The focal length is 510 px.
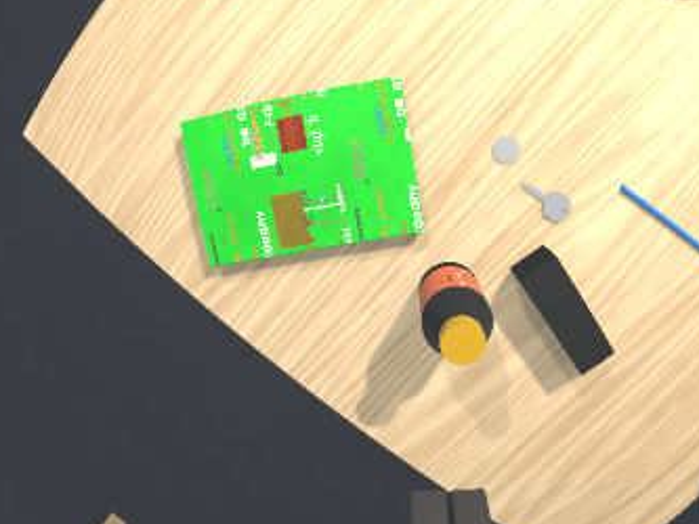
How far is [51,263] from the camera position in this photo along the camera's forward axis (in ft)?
4.883

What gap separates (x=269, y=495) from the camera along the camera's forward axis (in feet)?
5.345

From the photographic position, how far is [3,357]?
1613 millimetres

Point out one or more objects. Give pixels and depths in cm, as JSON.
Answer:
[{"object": "bottle", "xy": [454, 313], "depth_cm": 33.2}, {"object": "key", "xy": [551, 202], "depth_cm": 39.6}, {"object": "book", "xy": [305, 172], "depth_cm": 39.6}, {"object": "coin", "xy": [506, 149], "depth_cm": 39.1}, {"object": "block", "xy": [563, 309], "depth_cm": 38.0}]

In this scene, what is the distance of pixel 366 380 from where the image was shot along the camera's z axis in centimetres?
45.6

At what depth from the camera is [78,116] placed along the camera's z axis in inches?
16.53

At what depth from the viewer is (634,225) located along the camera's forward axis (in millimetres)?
395

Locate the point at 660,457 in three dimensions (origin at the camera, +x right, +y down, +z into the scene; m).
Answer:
(0.329, 0.211, 0.451)

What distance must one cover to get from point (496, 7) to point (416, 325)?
0.905 feet

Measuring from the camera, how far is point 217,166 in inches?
15.79

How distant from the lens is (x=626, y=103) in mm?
370

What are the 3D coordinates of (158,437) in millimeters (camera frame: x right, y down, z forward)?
(-664, 588, 1613)
